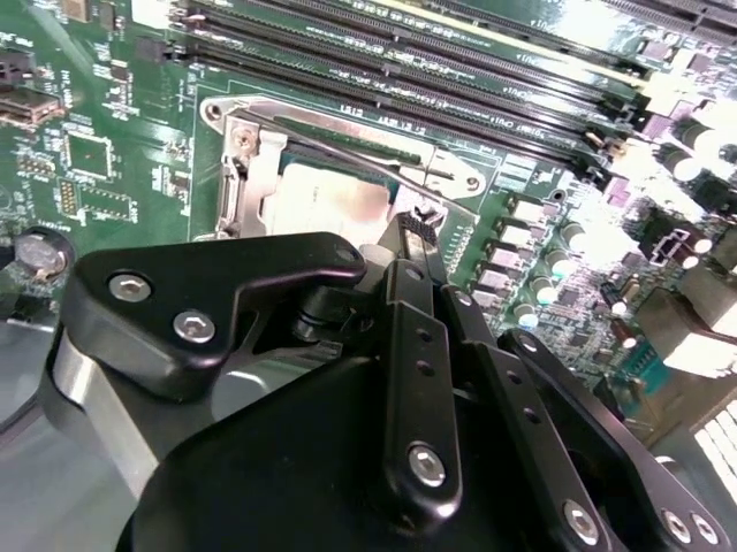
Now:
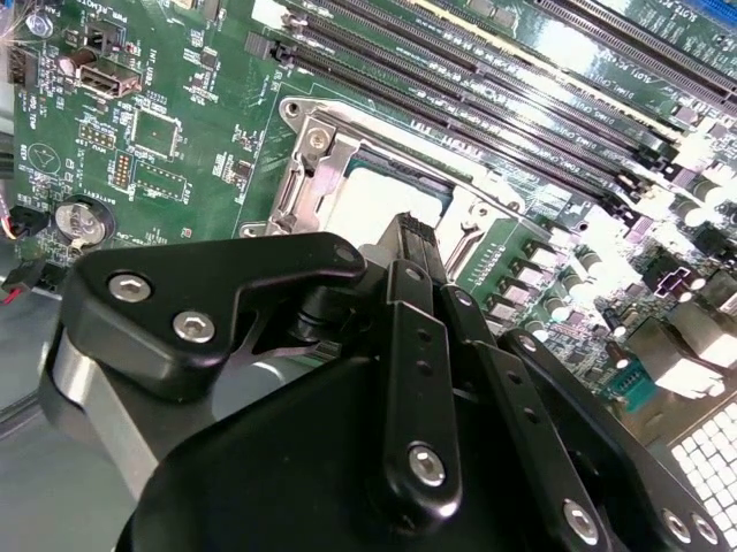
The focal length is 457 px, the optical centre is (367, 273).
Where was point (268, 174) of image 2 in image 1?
[207, 182]
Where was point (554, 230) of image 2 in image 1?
[520, 204]
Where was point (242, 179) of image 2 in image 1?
[183, 191]
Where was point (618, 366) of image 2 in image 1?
[626, 346]
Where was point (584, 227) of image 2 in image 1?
[559, 196]
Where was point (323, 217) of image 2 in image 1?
[267, 220]
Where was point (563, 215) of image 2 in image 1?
[532, 186]
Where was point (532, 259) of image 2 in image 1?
[503, 238]
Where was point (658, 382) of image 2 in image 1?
[666, 362]
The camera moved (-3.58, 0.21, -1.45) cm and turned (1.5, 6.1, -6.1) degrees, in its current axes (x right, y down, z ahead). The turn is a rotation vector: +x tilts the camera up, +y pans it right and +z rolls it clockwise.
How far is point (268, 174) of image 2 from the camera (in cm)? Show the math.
Same point in image 1: (207, 182)
Lens distortion: small
Without the rotation = (207, 182) rotated by (-1.5, -6.1, 6.1) degrees = (162, 171)
Shift in x = 162 - 268 = -106 px
Pixels from centre = 162 - 367 = -205 px
Depth = (focal length * move right - pixels from centre * move ahead) / shift = (457 * (-3.58) - (-205) * (-1.45)) / (-106) = (-1636.06 - 297.25) / (-106) = -1933.31 / (-106) = 18.2 cm
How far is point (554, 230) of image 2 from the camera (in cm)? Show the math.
Same point in image 1: (520, 204)
Lens distortion: small
Without the rotation = (520, 204) rotated by (-1.5, -6.1, 6.1) degrees = (473, 232)
Shift in x = 473 - 554 = -81 px
Pixels from centre = 473 - 367 = 106 px
Depth = (focal length * move right - pixels from centre * move ahead) / shift = (457 * (-3.58) - 106 * (-1.45)) / (-81) = (-1636.06 - (-153.7)) / (-81) = -1482.36 / (-81) = 18.3 cm
